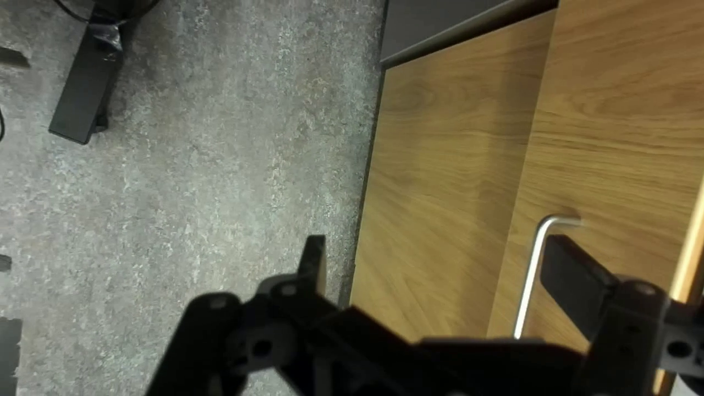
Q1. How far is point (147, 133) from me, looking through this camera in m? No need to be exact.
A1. 0.92 m

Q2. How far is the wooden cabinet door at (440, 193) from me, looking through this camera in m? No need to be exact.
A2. 0.55 m

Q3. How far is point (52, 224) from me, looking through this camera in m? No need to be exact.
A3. 0.92 m

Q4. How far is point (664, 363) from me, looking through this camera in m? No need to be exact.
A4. 0.12 m

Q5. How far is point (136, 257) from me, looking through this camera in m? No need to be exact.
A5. 0.97 m

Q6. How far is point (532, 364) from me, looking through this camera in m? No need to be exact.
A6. 0.09 m

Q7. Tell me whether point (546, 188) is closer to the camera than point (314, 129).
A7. yep

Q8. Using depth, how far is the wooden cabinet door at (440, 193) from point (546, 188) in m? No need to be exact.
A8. 0.24 m

